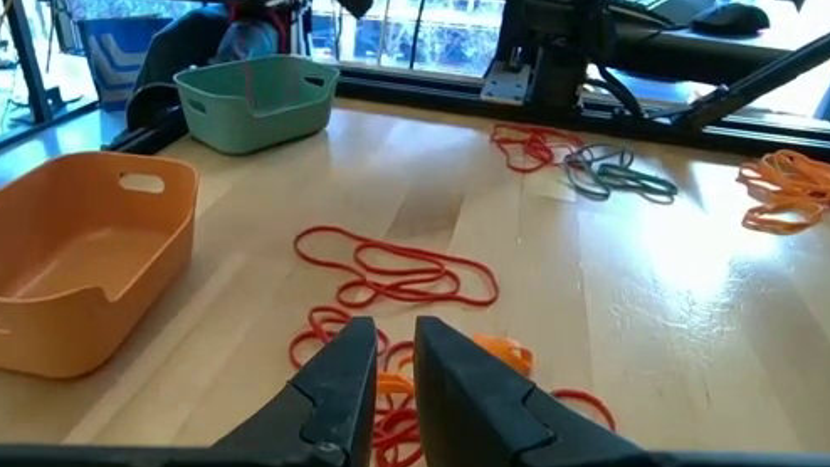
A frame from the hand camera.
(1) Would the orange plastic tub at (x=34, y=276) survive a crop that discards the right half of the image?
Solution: yes
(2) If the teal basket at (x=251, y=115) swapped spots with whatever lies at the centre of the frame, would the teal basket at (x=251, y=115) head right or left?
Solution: right
